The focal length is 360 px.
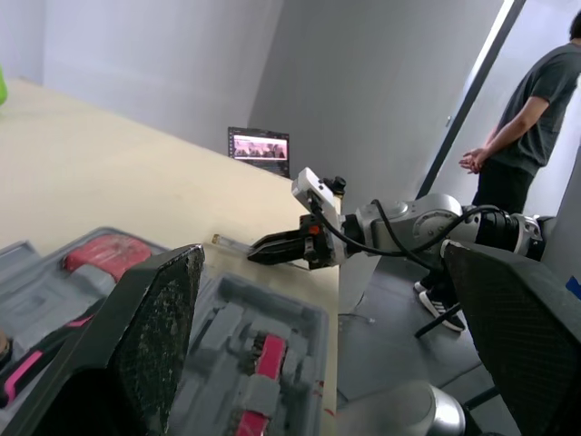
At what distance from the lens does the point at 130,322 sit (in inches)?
2.41

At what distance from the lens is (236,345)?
273 mm

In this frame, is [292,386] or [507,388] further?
[292,386]

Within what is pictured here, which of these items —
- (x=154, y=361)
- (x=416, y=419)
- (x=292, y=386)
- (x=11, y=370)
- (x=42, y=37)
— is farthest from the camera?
(x=42, y=37)

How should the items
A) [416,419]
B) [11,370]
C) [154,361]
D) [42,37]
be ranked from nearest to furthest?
1. [154,361]
2. [11,370]
3. [416,419]
4. [42,37]

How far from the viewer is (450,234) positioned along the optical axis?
38.4cm

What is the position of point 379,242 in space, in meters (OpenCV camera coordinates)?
(0.095, 0.024, 0.412)

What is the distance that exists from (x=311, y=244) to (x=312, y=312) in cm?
9.6

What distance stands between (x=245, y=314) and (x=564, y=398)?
267mm

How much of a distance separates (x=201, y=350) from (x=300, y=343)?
0.265 feet

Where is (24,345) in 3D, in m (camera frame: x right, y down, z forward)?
(-0.165, 0.075, 0.212)

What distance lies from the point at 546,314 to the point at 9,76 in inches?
40.77

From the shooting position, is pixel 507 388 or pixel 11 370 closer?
pixel 507 388

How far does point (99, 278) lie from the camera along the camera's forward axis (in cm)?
28.1

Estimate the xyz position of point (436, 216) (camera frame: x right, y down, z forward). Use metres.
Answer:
(0.149, -0.005, 0.384)

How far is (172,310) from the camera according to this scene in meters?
0.079

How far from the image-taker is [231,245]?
42.4 cm

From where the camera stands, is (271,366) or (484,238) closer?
(271,366)

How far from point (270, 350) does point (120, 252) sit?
0.160 meters

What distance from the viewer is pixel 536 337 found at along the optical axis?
6.6cm

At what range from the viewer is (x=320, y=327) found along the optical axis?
31.5cm

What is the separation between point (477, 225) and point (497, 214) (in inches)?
0.90

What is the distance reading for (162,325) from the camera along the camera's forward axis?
0.073 metres
